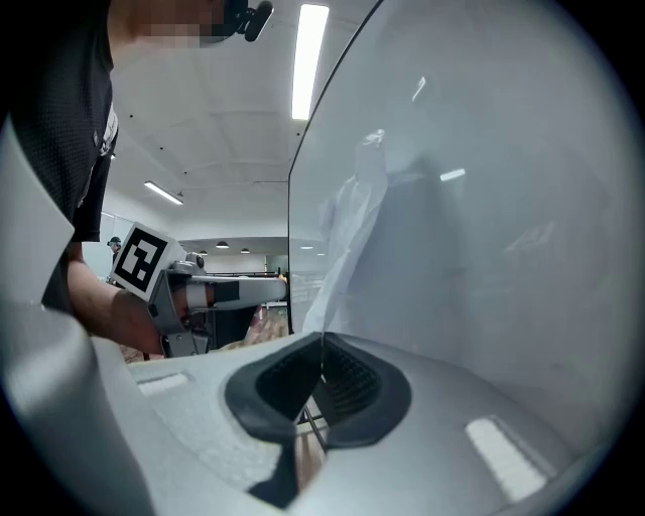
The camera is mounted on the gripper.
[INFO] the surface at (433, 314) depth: 11.8 centimetres
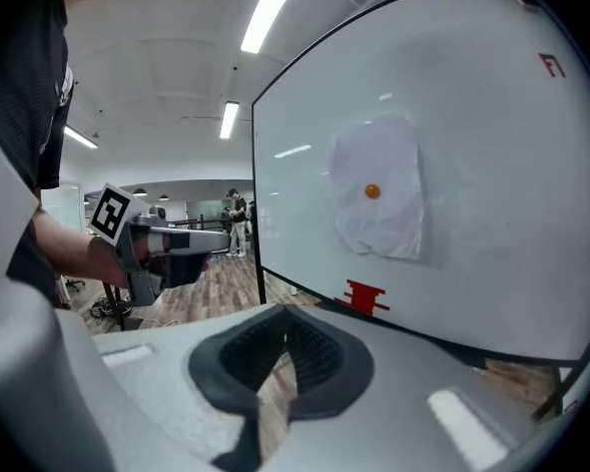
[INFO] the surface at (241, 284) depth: 231.1 centimetres
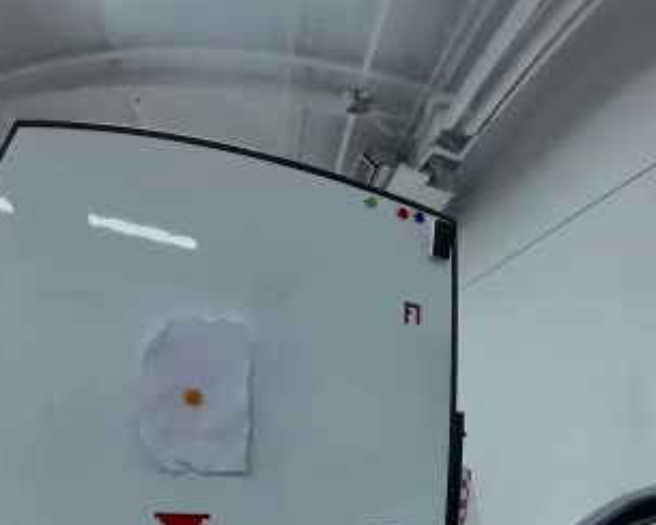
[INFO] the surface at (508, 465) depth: 137.8 centimetres
